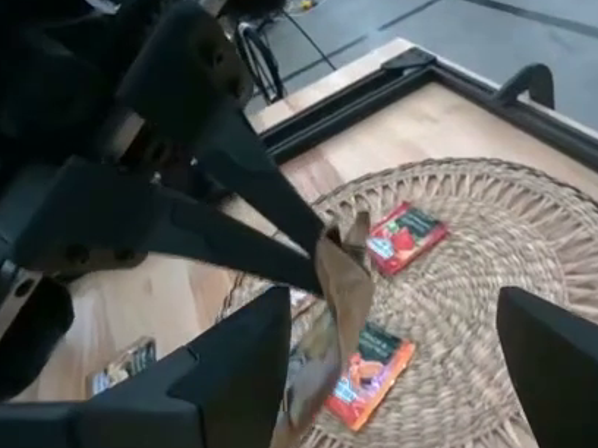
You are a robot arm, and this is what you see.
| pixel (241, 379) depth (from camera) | 74 mm |
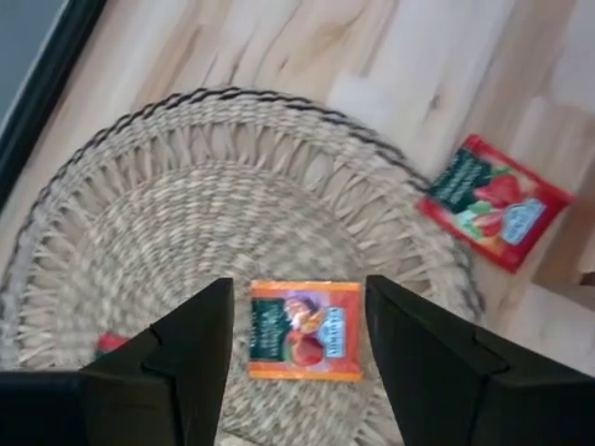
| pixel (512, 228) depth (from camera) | 268 mm |
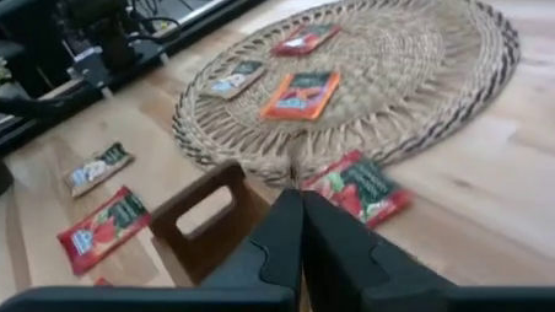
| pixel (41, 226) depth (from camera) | 387 mm |
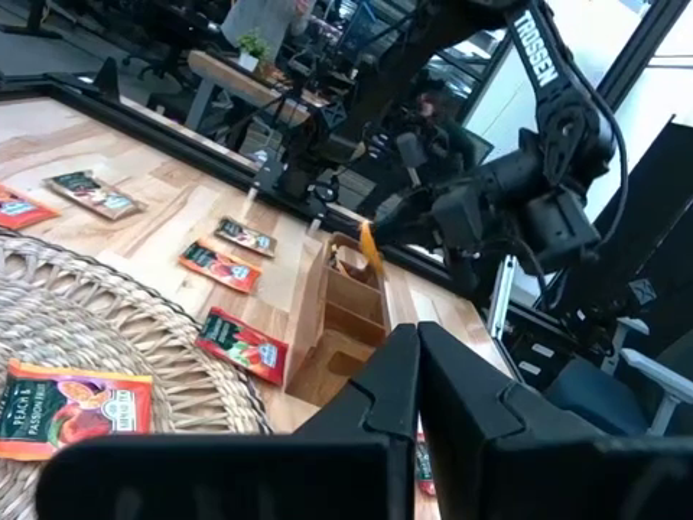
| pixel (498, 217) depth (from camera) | 477 mm |
